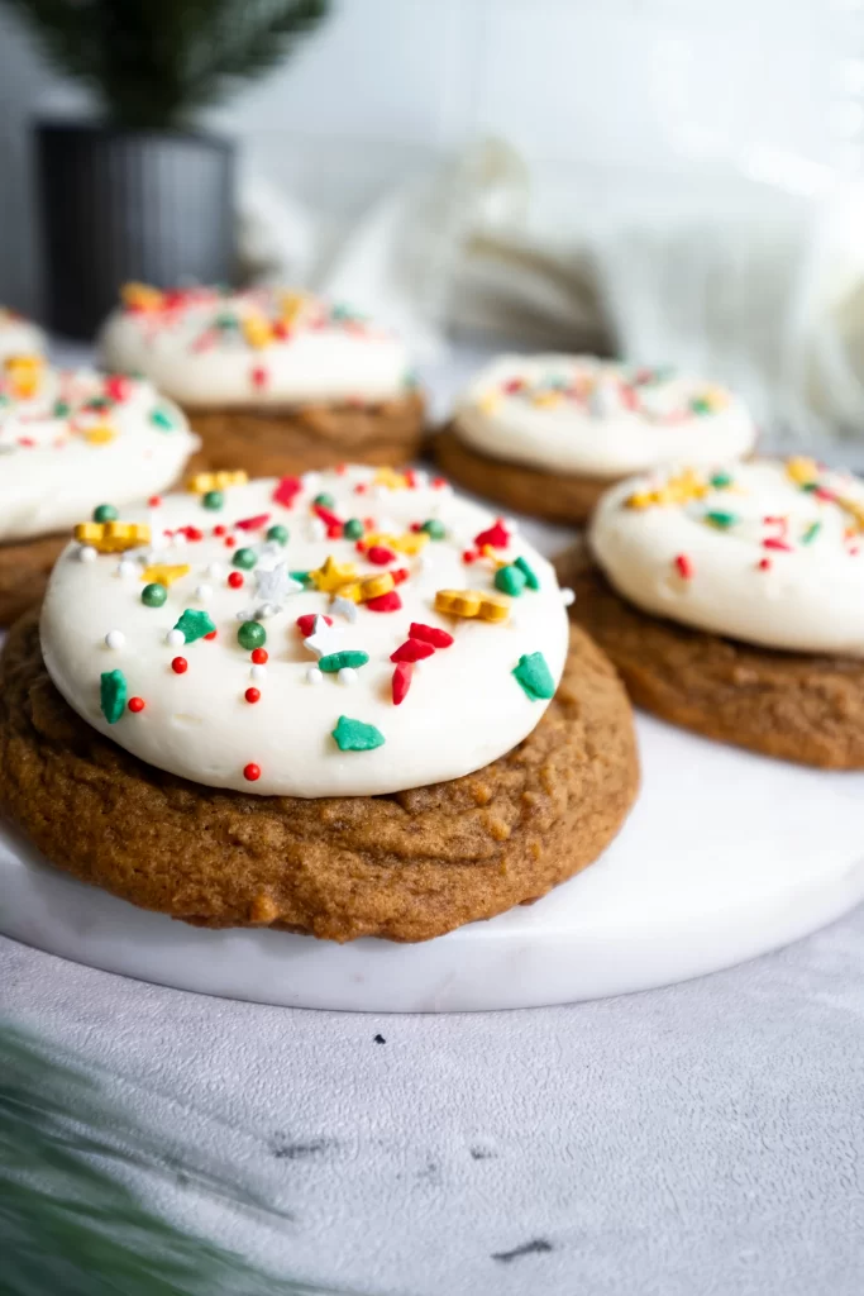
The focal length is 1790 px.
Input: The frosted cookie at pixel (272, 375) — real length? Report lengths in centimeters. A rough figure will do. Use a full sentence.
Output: The length of the frosted cookie at pixel (272, 375) is about 7 centimetres.
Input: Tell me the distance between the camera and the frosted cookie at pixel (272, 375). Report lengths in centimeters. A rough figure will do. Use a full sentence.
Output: The distance from the camera to the frosted cookie at pixel (272, 375) is 39 centimetres.
